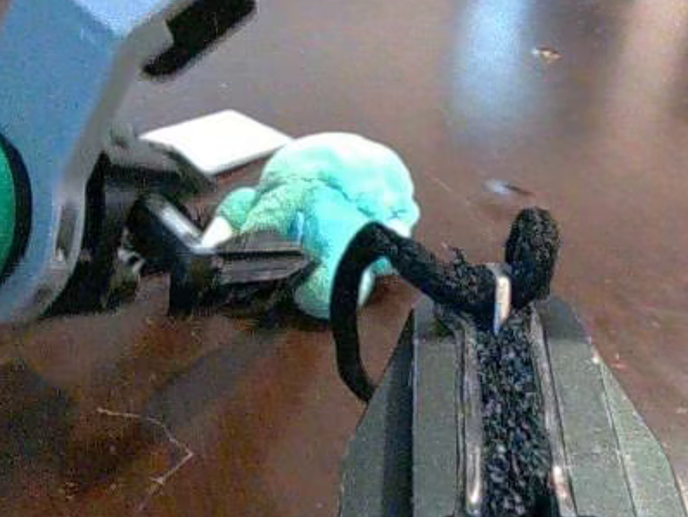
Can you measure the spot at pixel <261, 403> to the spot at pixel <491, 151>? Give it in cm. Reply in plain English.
Measured in 3D, the distance from the spot at pixel <261, 403> to the spot at pixel <491, 151> is 22.2 cm.
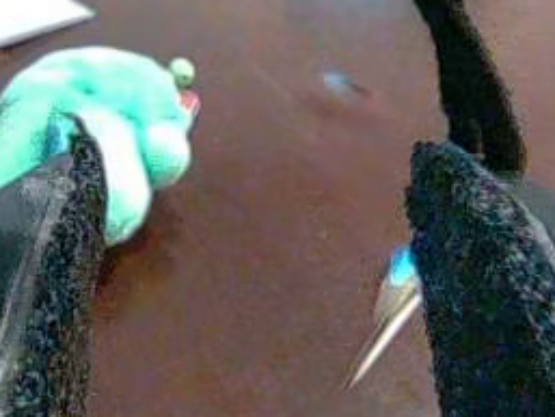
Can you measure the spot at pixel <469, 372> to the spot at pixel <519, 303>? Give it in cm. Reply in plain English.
Measured in 3D, the distance from the spot at pixel <469, 372> to the spot at pixel <519, 303> is 1.4 cm.
